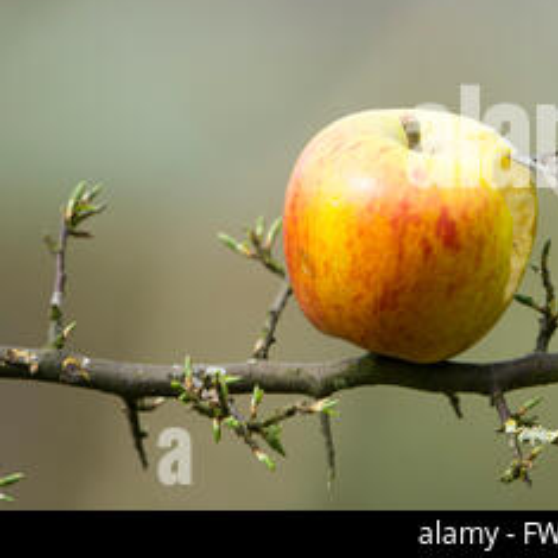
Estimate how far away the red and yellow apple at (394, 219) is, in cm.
146.5
